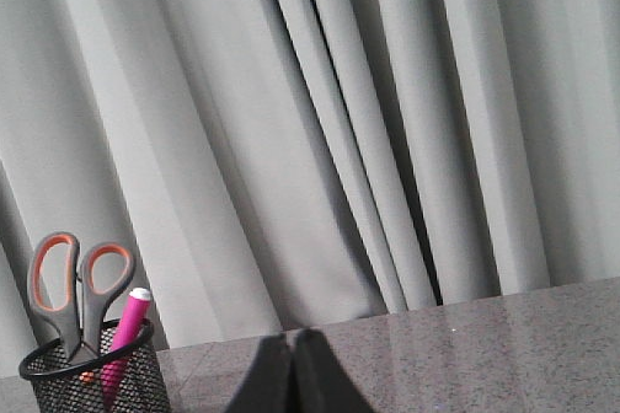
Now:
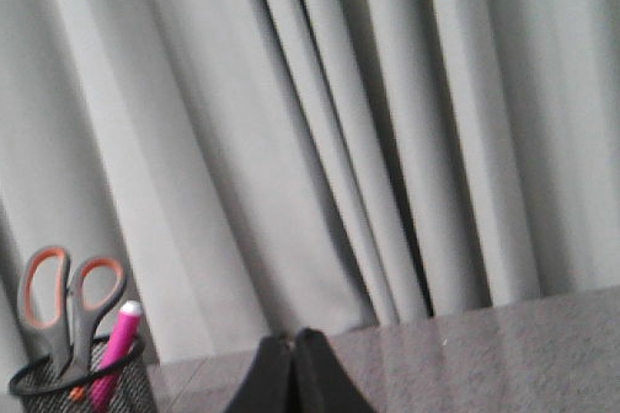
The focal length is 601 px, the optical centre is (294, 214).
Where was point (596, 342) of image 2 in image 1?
[606, 331]
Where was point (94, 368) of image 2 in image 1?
[104, 350]
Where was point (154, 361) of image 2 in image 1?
[163, 346]
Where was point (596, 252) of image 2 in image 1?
[606, 242]
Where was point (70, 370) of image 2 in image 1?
[80, 353]
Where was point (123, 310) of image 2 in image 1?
[132, 296]
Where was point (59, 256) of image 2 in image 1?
[68, 242]
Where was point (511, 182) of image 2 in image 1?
[522, 171]
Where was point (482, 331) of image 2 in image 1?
[491, 319]
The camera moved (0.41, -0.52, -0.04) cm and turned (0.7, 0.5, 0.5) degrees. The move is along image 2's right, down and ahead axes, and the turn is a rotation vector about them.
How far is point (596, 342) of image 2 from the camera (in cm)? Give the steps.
Match in image 1: (606, 331)
Lens distortion: small
Without the rotation = (606, 331) rotated by (-0.7, -0.5, -0.5) degrees = (601, 335)
Disparity in y = 335 - 342 = -7 px, too small to triangulate
Depth by eye ~ 47.0 cm
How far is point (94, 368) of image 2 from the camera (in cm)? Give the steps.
Match in image 1: (104, 350)
Lens distortion: small
Without the rotation = (104, 350) rotated by (-0.7, -0.5, -0.5) degrees = (99, 360)
Disparity in y = 360 - 368 = -8 px, too small to triangulate
Depth by eye ~ 45.0 cm
